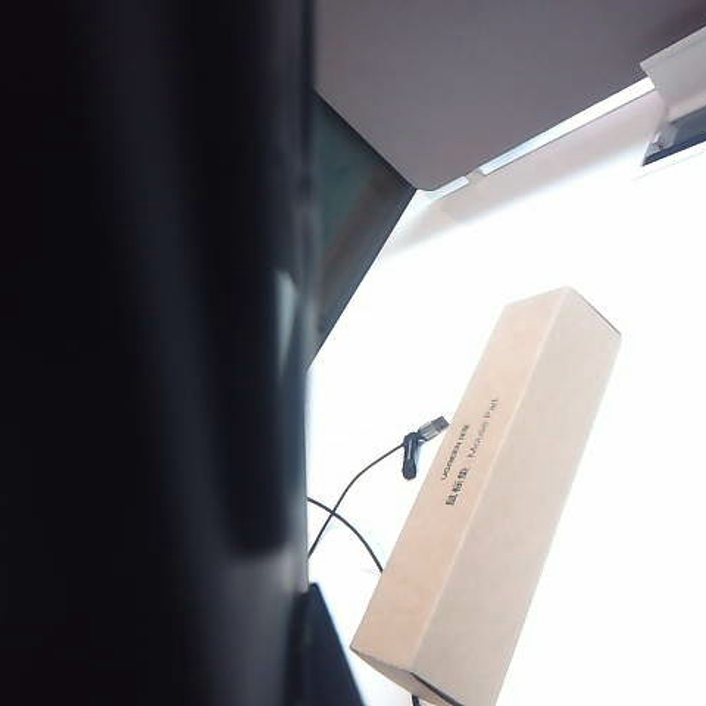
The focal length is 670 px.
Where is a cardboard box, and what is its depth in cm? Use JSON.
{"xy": [444, 618], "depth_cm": 39.3}
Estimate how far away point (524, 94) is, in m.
0.80
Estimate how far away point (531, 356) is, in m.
0.47
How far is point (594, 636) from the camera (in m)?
0.38
